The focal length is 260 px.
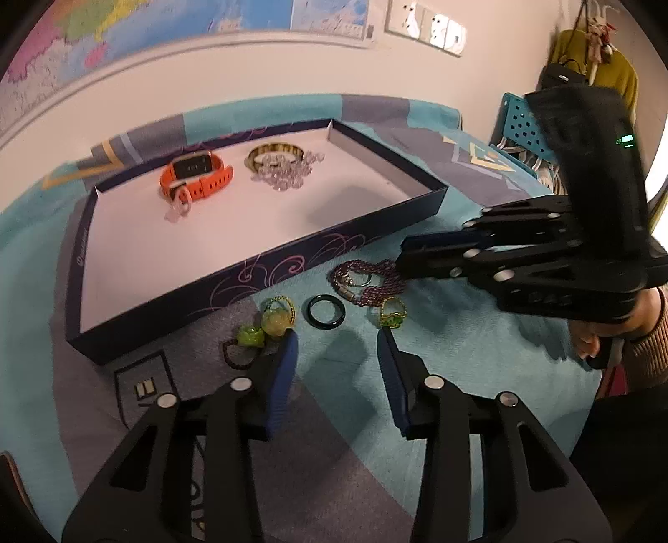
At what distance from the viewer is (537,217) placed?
4.96 inches

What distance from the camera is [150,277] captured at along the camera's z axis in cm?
14.0

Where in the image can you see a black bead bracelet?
(236, 355)

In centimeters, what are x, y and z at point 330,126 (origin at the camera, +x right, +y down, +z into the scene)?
(-0.7, -18.4, 29.6)

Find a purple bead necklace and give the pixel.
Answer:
[368,282]

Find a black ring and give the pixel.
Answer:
(327,311)

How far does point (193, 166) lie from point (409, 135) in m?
0.320

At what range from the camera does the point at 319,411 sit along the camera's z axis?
4.32 inches

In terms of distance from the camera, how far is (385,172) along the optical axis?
0.257 metres

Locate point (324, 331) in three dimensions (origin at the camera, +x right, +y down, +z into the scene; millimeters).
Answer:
(-6, 34, 139)

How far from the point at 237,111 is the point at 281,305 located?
0.300 m

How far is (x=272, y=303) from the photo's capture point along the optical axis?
0.146 metres

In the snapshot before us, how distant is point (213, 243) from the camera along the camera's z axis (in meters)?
0.167

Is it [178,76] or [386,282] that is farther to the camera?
[178,76]

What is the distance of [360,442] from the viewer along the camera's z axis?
0.332 feet

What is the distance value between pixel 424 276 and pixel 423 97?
20.37 inches

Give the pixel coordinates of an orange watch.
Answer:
[196,176]

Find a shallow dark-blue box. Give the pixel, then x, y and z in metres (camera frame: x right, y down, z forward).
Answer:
[317, 247], at (-0.011, -0.013, 0.152)

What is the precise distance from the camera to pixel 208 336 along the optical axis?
126mm

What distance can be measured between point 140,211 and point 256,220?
0.119 meters

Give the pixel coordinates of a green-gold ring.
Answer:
(393,313)

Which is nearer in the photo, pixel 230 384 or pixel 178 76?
pixel 230 384

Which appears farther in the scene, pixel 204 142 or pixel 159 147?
pixel 159 147
